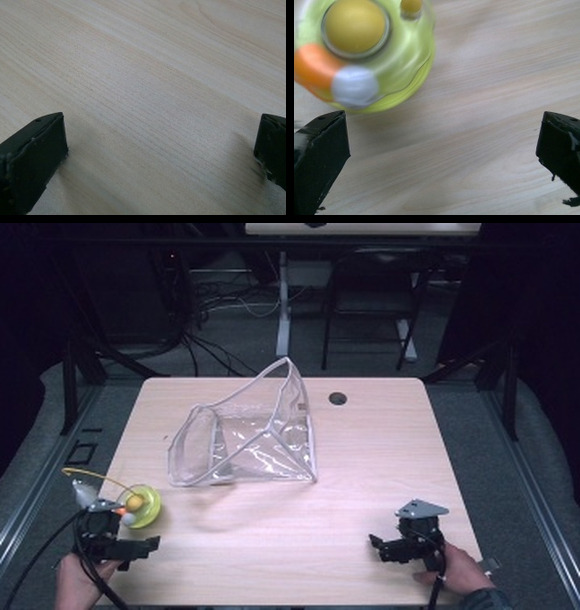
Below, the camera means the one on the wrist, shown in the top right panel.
For this image, determine the depth of the spot at (433, 107). Tell me briefly.
=> About 15.7 cm from the camera.
What is the depth value of the toy at (357, 54)? Tell me briefly.
=> Somewhere near 9.7 cm.
What's the depth of the spot at (348, 56) in this frame? Answer in a sentence.
=> That's 9.6 cm.
Tell me the distance from the viewpoint to the spot at (344, 30). Tell me briefly.
=> Close to 9.3 cm.
For this image, determine the depth of the spot at (348, 73). Tell me briefly.
=> Looks like 9.6 cm.
The spot at (548, 81) closer than 50 cm to the lens?
=> yes
Straight-line distance, the spot at (433, 107) to the spot at (344, 30)? Tell me briefly.
=> Just about 8.6 cm.
Quick one: depth of the spot at (458, 156)? Tell me briefly.
=> Estimated at 15.1 cm.
